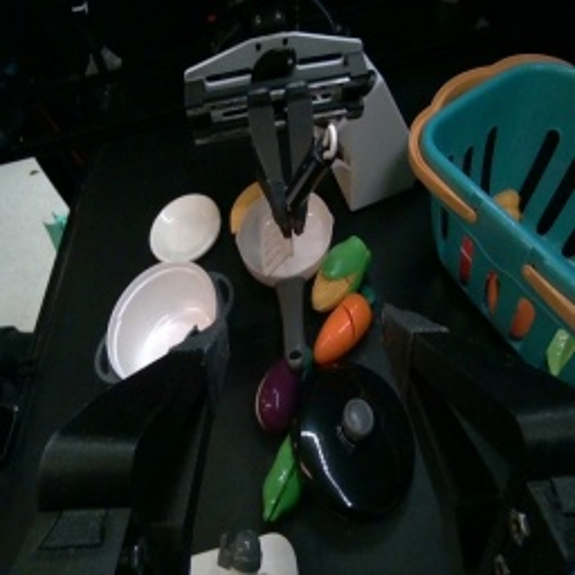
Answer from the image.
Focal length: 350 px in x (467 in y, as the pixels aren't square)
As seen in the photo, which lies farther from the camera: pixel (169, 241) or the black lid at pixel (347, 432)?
pixel (169, 241)
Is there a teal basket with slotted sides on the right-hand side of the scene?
Yes, there is.
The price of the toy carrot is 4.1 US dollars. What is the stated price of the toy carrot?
The stated price of the toy carrot is 4.1 US dollars.
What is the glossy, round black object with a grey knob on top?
It is a lid for a pot or pan.
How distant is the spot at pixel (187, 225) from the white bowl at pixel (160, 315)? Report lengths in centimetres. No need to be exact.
13 centimetres
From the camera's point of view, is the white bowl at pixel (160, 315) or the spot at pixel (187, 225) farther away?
the spot at pixel (187, 225)
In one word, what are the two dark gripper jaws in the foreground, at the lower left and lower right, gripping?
Nothing
